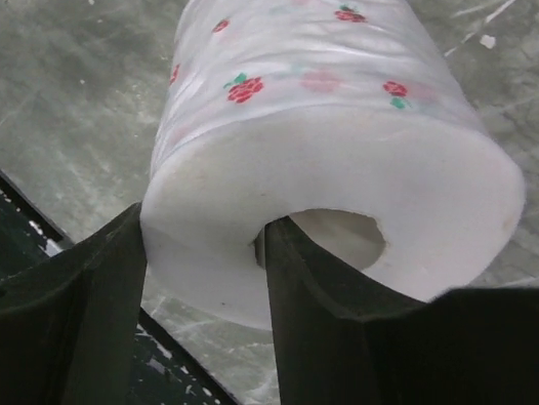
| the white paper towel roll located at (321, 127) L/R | Right |
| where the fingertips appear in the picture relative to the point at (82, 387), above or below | Above |
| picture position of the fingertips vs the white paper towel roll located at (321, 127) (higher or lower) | Lower |
